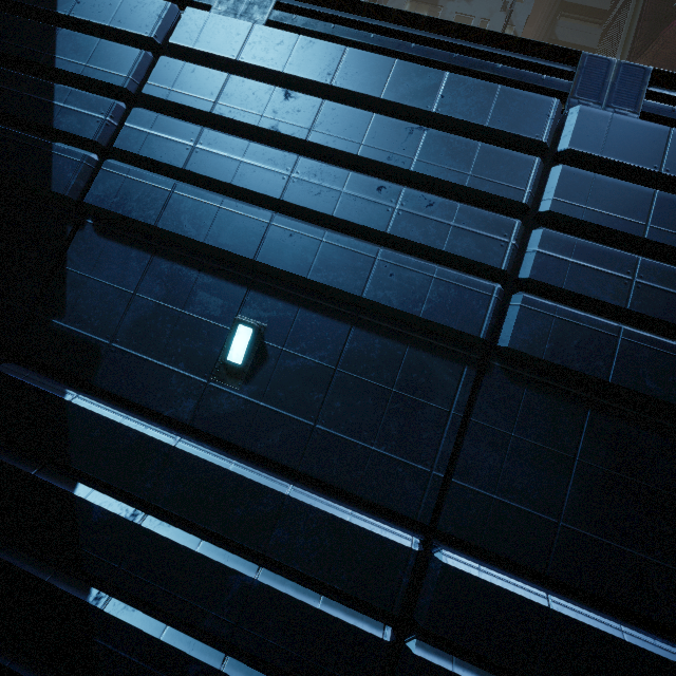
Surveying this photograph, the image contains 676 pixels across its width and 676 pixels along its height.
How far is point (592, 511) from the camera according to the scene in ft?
12.6

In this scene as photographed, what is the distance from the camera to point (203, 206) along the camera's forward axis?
462cm

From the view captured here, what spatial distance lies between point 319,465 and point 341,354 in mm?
1390

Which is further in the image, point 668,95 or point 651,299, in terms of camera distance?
point 668,95

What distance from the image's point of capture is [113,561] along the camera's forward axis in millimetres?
3881

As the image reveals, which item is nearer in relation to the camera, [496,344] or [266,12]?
[496,344]

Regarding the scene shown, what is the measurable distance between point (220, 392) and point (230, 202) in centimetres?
256

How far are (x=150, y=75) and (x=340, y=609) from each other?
7597 millimetres

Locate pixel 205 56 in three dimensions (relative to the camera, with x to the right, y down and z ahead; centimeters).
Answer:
(-201, -427, 512)

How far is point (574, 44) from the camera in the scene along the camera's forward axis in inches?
826

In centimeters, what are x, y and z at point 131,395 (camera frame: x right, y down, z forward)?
(-271, 76, 443)

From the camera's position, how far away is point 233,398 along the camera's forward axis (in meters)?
4.34

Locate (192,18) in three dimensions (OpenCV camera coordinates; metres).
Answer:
(-2.24, -4.93, 5.21)

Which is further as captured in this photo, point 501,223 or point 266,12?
point 266,12

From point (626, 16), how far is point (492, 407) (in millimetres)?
26189

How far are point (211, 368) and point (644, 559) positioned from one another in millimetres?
5491

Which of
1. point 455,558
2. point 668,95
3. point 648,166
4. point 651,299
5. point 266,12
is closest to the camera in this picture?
point 455,558

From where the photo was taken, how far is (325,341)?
173 inches

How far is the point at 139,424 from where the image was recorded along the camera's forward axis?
420 cm

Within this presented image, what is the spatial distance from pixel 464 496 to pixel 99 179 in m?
6.43

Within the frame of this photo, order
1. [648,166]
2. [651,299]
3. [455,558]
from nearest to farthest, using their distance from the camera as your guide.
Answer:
1. [455,558]
2. [651,299]
3. [648,166]

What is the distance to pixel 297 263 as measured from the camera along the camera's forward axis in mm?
4387

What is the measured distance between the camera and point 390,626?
367 cm
